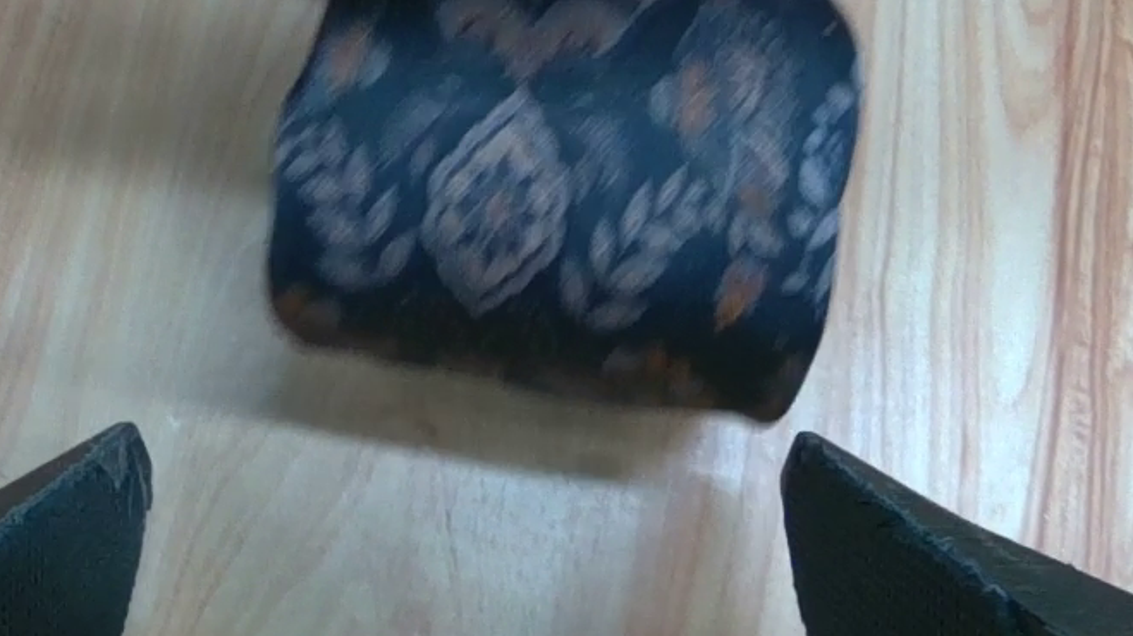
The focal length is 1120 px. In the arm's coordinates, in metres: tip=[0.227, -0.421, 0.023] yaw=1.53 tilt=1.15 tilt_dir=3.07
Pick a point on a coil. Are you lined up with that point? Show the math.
Coil: at (561, 184)
Going straight down, the gripper lands at: (456, 479)
Offset right in the image ≈ 0.008 m
Offset up in the image ≈ 0.024 m
Image right, in the arm's axes = (cos(yaw), sin(yaw)) = (cos(1.53), sin(1.53)) = (0.041, 0.999)
Image up, in the arm's axes = (-sin(yaw), cos(yaw)) = (-0.999, 0.041)
Move = offset right × image right + offset up × image up = 0.008 × (0.041, 0.999) + 0.024 × (-0.999, 0.041) = (-0.024, 0.009) m
New position = tip + move = (0.227, -0.421) + (-0.024, 0.009) = (0.203, -0.412) m
Length of the move = √((-0.024)² + 0.009²) = 0.026 m
Lined up (within 0.02 m)? 0.026 ≥ 0.02, so no
